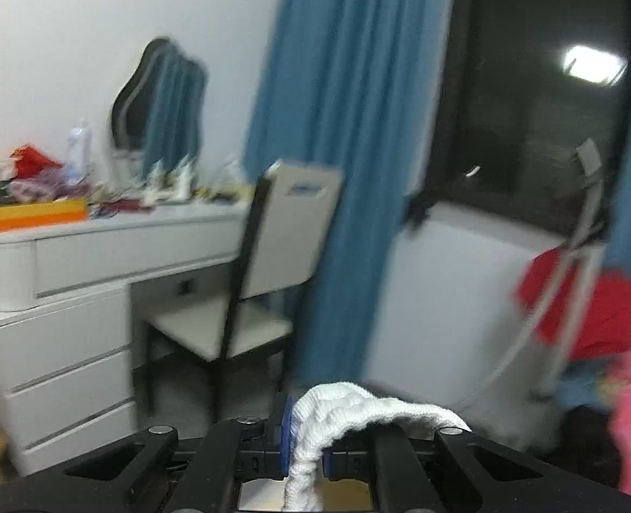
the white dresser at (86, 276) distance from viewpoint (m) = 0.81
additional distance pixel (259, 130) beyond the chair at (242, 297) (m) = 0.68
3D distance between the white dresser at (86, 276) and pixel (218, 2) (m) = 1.19
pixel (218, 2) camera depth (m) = 1.34
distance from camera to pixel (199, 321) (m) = 1.29
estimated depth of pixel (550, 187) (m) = 1.34
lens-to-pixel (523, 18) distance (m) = 1.29
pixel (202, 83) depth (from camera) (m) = 1.38
